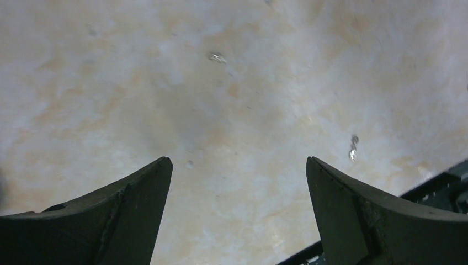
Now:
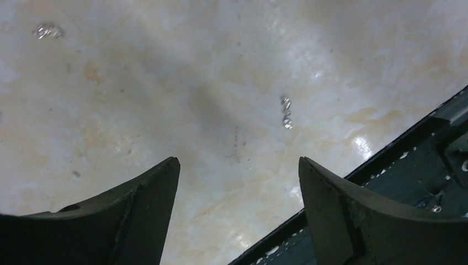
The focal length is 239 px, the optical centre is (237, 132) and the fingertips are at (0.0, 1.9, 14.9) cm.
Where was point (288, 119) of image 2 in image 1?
[353, 152]
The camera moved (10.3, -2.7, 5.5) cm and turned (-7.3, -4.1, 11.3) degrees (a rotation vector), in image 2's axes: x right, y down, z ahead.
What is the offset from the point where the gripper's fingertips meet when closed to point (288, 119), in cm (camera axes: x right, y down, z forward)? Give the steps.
Same point in image 1: (353, 152)
Lens distortion: small
Without the rotation = (353, 152) rotated by (7.3, 4.1, -11.3) degrees = (374, 96)
Parallax in x = 374 - 288 = 86 px
Pixels from centre = 374 - 237 = 137 px
Depth = (focal length * move right - pixels from centre * move ahead) / parallax = (239 * 10.3 - 137 * 5.5) / 86 = (2461.7 - 753.5) / 86 = 1708.2 / 86 = 19.9 cm
Right of the camera = (x - centre x) * depth / focal length = (288 - 237) * 19.9 / 239 = 4.2 cm
Down from the camera = (y - centre y) * depth / focal length = (119 - 132) * 19.9 / 239 = -1.1 cm
Offset = (right, down, depth) - fingertips = (4.2, -1.1, 19.9) - (0.0, 1.9, 14.9) = (4.2, -3.0, 5.0) cm
Between the fingers? no
